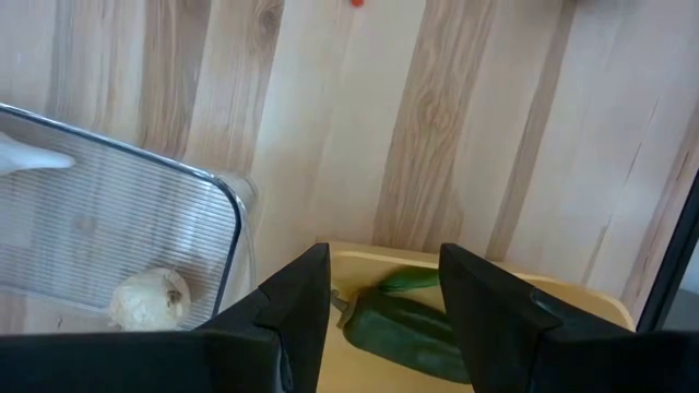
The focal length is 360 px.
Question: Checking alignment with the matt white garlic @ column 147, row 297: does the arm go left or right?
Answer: To reach the matt white garlic @ column 147, row 297, the hand has to go left.

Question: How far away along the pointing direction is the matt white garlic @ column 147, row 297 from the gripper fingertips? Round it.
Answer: The remaining forward travel before the fingers are even with the matt white garlic @ column 147, row 297 is 8 cm.

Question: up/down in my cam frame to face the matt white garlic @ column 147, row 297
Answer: In this camera frame, the fingers aim at the matt white garlic @ column 147, row 297 once they move down.

